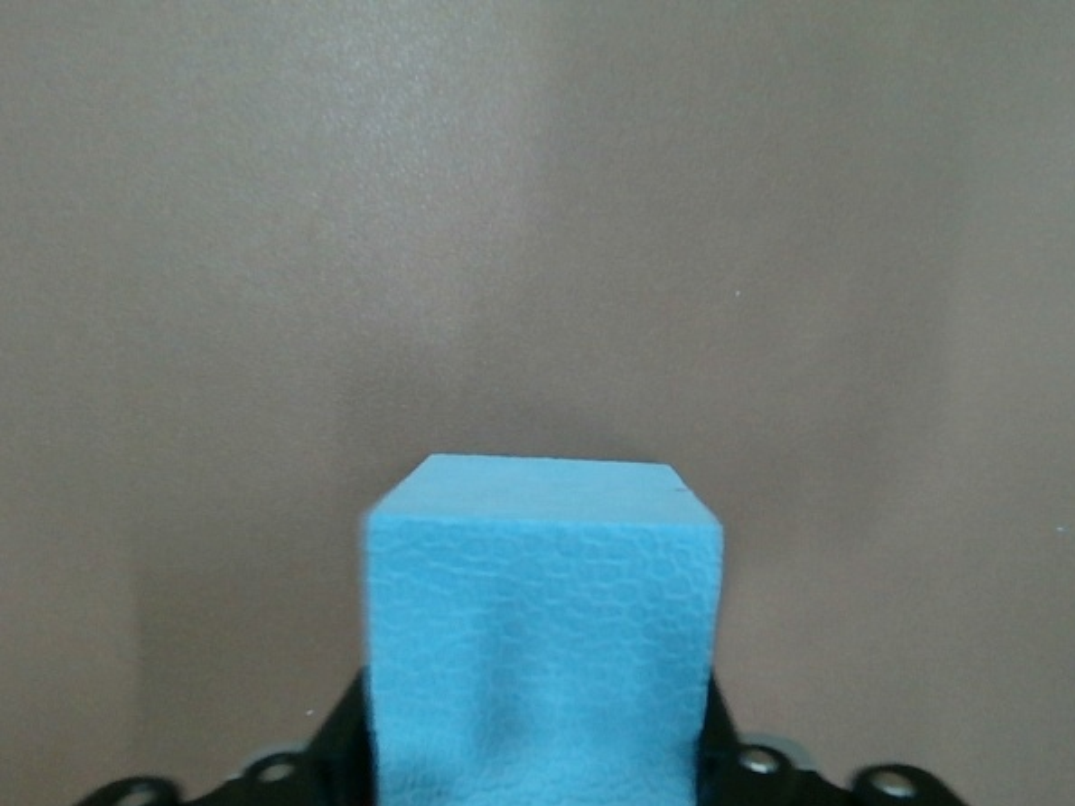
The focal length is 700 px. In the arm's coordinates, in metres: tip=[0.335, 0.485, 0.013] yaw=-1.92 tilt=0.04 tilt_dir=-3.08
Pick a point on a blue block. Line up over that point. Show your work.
Blue block: pixel (541, 633)
Where the gripper would land: (536, 691)
Offset right in the image: about 0.004 m
Offset up in the image: about 0.033 m
Image right, in the arm's axes = (cos(yaw), sin(yaw)) = (cos(-1.92), sin(-1.92)) = (-0.342, -0.940)
Image up, in the arm's axes = (-sin(yaw), cos(yaw)) = (0.940, -0.342)
Move = offset right * image right + offset up * image up = 0.004 * (-0.342, -0.940) + 0.033 * (0.940, -0.342) = (0.030, -0.015) m
New position = tip + move = (0.335, 0.485) + (0.030, -0.015) = (0.365, 0.470) m
Length of the move = sqrt(0.030^2 + (-0.015)^2) = 0.034 m
Lined up already (within 0.02 m)? 0.034 >= 0.02, so no
